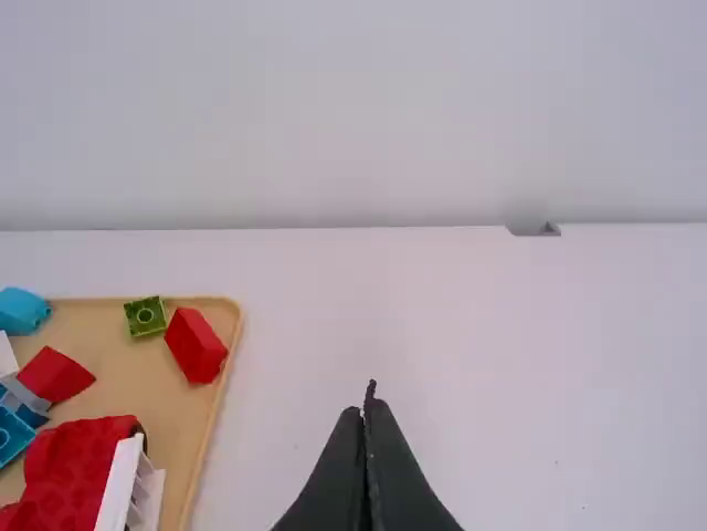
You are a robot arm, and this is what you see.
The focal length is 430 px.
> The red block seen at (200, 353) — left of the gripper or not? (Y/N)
Y.
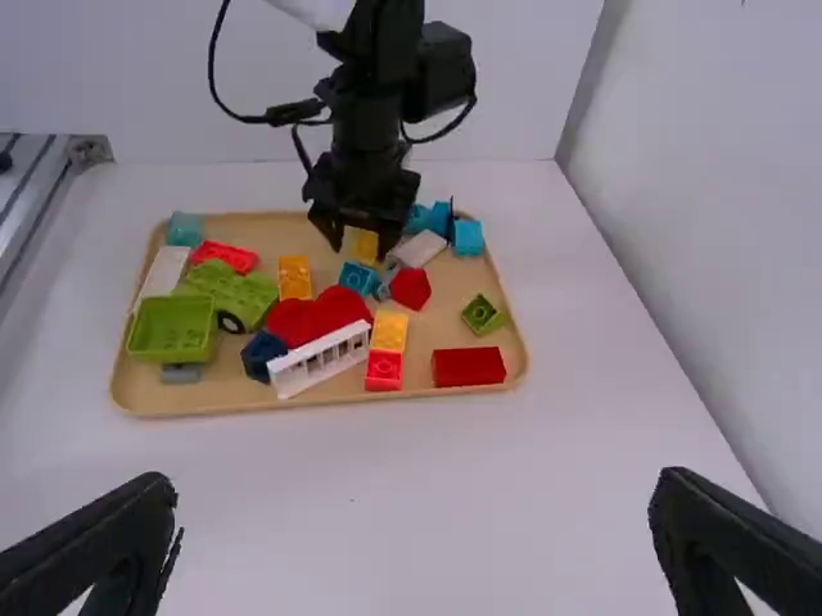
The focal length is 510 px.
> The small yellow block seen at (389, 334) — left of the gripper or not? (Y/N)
Y.
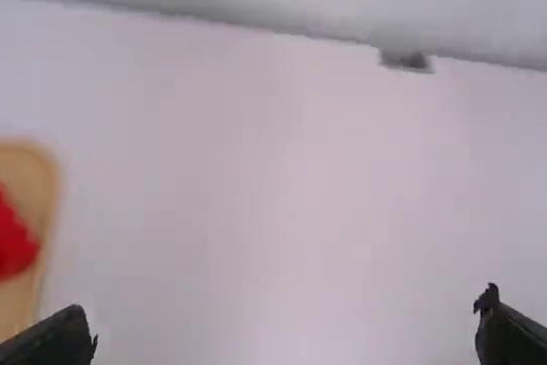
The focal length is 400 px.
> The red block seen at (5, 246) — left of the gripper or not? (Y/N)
Y.
